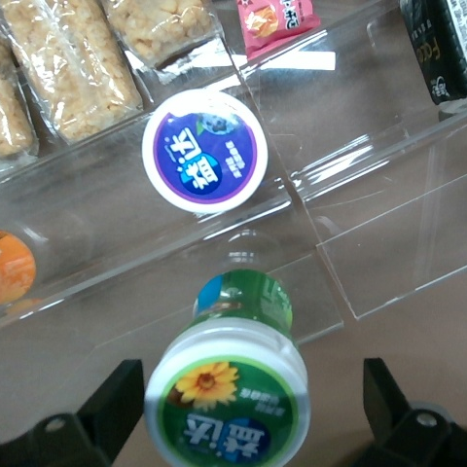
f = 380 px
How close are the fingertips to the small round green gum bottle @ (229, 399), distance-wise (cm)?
The gap is 3.6 centimeters.
